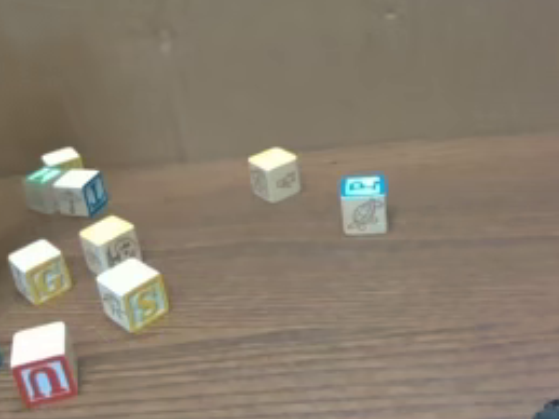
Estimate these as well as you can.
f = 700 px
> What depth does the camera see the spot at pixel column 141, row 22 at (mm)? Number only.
594
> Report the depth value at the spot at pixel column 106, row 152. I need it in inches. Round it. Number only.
26
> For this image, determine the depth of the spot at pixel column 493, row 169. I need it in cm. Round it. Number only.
56
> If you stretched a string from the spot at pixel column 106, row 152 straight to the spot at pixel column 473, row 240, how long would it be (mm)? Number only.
354
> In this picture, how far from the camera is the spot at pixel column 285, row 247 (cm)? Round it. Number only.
49
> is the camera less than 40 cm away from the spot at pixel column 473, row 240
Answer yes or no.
No.
